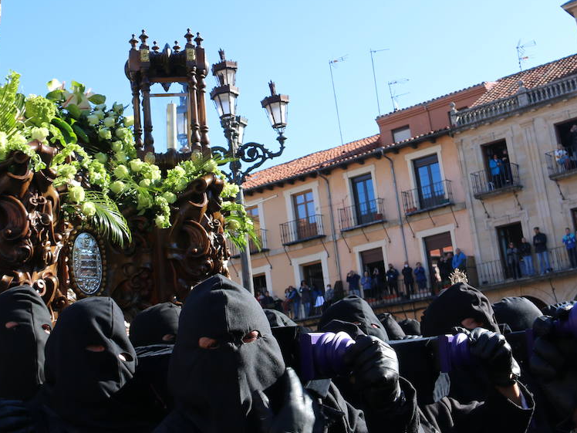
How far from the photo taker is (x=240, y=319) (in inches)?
125

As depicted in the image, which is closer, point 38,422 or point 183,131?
point 38,422

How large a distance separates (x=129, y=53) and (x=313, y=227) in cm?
3049

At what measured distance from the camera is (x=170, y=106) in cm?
899

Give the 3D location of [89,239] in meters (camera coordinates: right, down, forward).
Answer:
(-1.89, 0.22, 7.48)

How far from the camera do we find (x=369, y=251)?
124 ft

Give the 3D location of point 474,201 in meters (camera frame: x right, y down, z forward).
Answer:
(7.89, -0.63, 34.55)

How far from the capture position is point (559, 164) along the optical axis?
1271 inches

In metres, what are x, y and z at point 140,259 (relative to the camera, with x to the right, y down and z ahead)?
(-1.50, 0.44, 8.01)

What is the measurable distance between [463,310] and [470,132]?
100 ft

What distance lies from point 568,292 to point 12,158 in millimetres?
28209

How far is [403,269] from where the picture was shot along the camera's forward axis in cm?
3490

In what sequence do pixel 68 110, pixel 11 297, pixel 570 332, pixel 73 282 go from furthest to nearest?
pixel 68 110 > pixel 73 282 > pixel 11 297 > pixel 570 332

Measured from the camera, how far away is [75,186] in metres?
6.88

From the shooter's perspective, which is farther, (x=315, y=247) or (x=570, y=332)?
(x=315, y=247)

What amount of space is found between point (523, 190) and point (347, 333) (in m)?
31.1

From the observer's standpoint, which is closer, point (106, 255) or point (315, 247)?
point (106, 255)

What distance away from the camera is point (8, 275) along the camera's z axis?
20.5 ft

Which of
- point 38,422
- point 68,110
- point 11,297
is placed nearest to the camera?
point 38,422

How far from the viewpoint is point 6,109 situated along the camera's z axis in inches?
267

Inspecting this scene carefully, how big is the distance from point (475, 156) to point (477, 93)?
12.7 feet

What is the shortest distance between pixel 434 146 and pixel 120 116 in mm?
28571

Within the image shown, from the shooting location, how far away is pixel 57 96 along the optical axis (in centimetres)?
865
